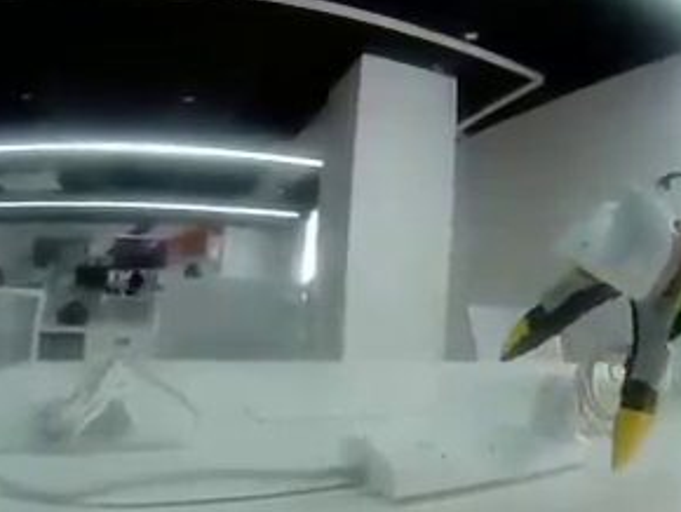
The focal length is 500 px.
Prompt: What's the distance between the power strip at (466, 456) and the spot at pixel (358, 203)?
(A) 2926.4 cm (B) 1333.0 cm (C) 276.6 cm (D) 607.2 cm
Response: C

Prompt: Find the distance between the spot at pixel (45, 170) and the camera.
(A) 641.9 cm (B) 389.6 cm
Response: B

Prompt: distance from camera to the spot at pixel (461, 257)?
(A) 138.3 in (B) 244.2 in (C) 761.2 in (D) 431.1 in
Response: A

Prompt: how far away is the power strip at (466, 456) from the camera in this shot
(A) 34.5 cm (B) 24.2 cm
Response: A

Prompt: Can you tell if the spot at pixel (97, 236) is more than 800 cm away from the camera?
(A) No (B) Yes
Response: A

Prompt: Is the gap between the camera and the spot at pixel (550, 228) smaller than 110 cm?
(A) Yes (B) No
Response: B

